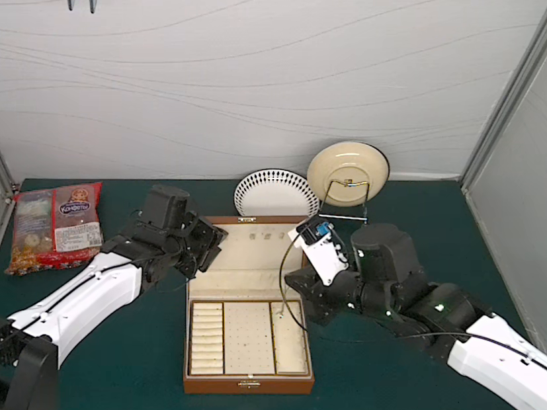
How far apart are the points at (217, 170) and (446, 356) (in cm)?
78.4
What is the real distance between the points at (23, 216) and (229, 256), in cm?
52.2
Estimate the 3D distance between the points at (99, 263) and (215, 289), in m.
0.379
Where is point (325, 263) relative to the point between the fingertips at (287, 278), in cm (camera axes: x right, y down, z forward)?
3.8, -3.1, -9.9
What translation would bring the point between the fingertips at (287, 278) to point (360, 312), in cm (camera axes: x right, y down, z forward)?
8.3, 3.4, -11.5
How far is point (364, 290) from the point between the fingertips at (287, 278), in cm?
16.1
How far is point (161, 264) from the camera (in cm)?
67.1
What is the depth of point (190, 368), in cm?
85.9
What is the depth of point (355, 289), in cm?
63.9
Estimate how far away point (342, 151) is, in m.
1.043
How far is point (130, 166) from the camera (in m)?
1.226
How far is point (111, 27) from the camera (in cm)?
94.7
